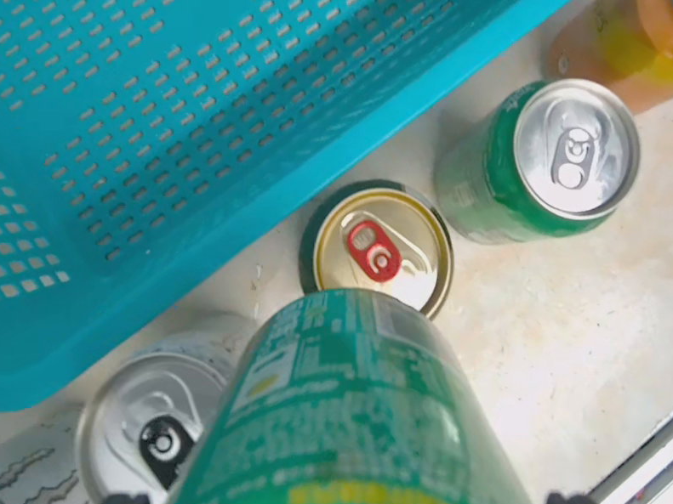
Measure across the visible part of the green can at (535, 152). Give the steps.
Physical size: about 6.0 cm
Endpoints: (528, 85), (545, 237)
Apparent size = sqrt((545 - 528)^2 + (237 - 85)^2) = 153 px
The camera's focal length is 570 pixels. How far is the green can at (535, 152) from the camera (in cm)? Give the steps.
Depth = focal length * physical size / apparent size = 570 * 6.0 / 153 = 22.4 cm
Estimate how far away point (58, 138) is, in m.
0.328
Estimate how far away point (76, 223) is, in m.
0.323
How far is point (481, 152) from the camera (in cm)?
25.3
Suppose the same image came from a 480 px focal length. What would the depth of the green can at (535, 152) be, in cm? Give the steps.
Depth = focal length * physical size / apparent size = 480 * 6.0 / 153 = 18.8 cm
